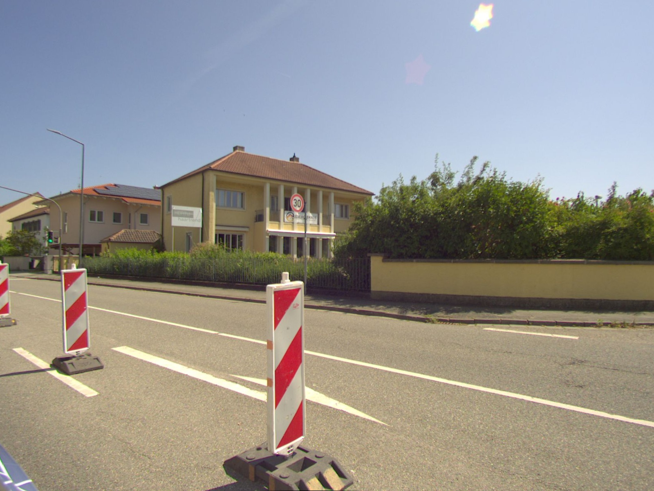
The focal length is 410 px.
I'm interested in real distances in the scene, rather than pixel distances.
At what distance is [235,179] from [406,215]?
60.3 ft

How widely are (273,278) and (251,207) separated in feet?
50.3

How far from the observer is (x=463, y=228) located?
11.0 m

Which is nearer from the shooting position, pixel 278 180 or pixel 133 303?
pixel 133 303

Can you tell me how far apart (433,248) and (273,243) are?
24.4 metres

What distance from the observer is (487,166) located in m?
11.8

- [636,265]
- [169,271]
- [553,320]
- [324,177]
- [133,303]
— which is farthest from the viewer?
[324,177]

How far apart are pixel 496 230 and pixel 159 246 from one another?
2800 centimetres

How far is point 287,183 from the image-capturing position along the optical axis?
2998cm

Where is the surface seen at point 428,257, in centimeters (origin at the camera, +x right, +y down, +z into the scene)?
(295, 34, 1204)

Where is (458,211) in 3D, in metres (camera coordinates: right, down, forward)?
(3.35, -0.85, 10.58)

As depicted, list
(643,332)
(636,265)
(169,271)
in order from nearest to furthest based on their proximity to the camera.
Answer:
1. (643,332)
2. (636,265)
3. (169,271)

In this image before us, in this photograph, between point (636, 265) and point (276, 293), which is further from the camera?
point (276, 293)

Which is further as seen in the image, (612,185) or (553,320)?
(612,185)

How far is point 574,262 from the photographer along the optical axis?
9.89 m

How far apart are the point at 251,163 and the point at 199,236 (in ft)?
24.4

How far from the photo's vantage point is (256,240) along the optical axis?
29.7 metres

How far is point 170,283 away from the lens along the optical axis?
766 inches

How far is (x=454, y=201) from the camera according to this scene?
10543mm

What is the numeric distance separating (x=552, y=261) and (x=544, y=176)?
7.19 feet

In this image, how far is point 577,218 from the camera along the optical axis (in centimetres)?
1197

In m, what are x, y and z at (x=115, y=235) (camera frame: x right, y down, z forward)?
(-20.18, -0.97, 38.29)

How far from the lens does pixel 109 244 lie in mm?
31600
